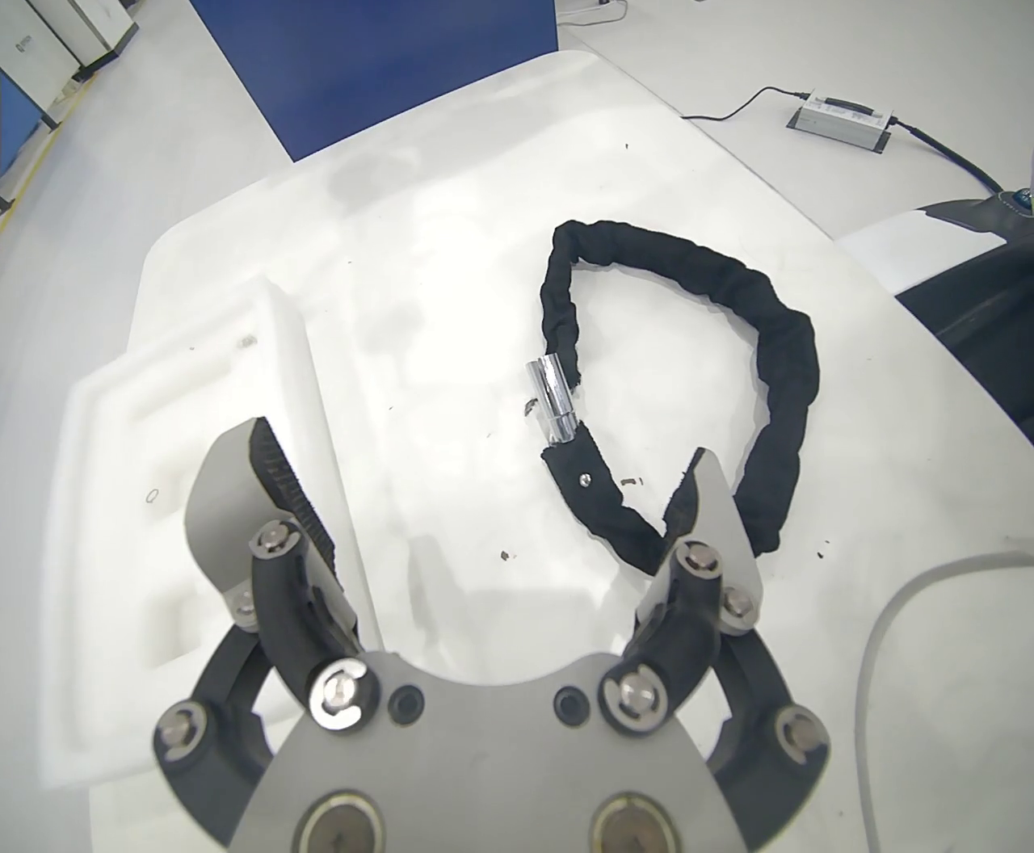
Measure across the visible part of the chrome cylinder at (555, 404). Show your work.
Physical span ≈ 5.1 cm
Opposite edges: (541, 356), (566, 442)
Span in pixels = √((566 - 541)² + (442 - 356)²) = 90 px
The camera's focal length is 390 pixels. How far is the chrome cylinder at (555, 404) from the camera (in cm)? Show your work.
Depth = focal length · physical span / span in pixels = 390 · 5.1 / 90 = 22.1 cm
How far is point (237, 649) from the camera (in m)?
0.08
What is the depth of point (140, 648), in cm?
20.8
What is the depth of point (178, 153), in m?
2.01
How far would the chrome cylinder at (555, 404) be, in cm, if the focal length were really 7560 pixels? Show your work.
Depth = focal length · physical span / span in pixels = 7560 · 5.1 / 90 = 428.4 cm
